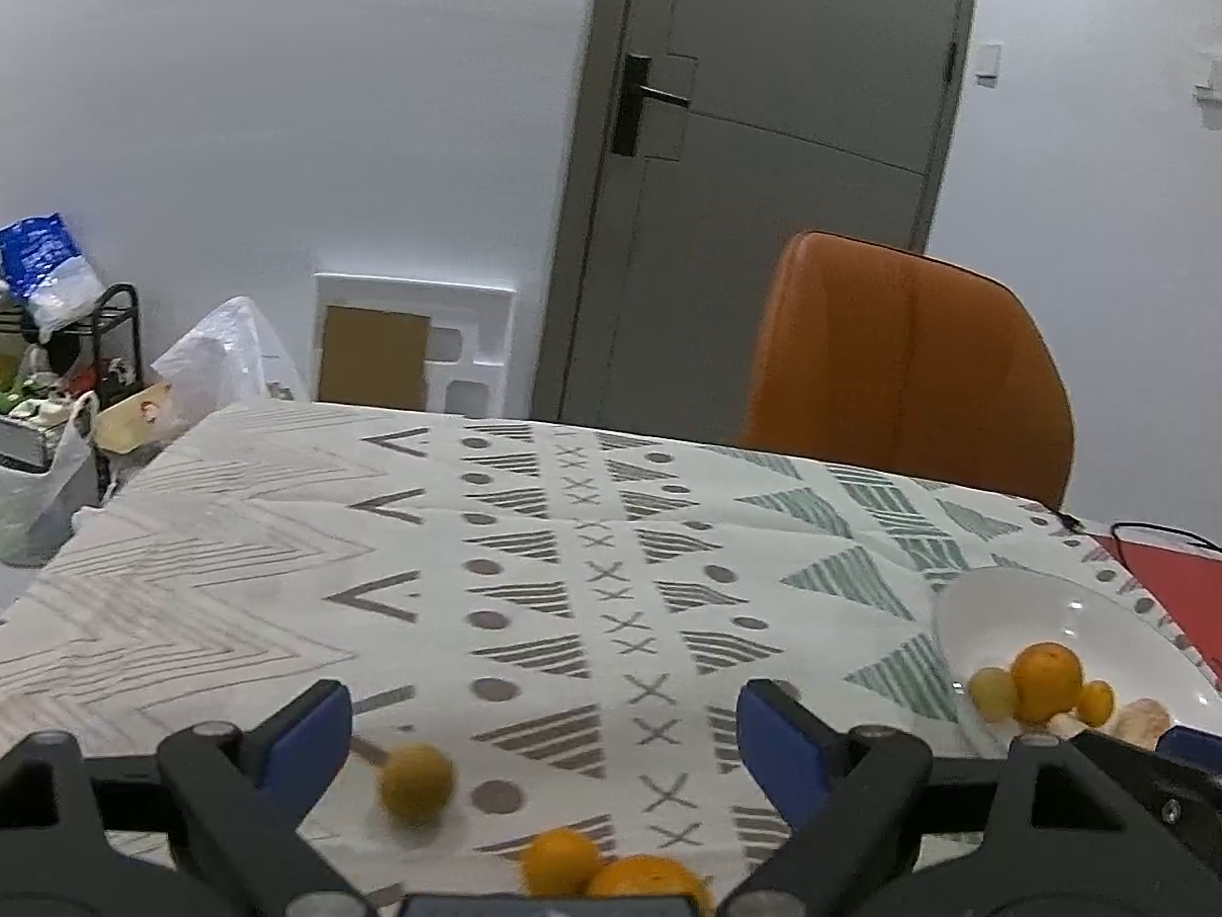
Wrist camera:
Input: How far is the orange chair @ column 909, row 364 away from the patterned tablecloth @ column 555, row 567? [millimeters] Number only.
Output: 625
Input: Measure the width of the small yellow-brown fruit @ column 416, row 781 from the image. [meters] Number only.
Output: 0.024
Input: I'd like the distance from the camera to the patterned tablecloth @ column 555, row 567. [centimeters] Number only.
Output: 38.2
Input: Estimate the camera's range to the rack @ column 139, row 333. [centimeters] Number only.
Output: 164.0
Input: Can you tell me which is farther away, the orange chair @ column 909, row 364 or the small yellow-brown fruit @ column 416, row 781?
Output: orange chair
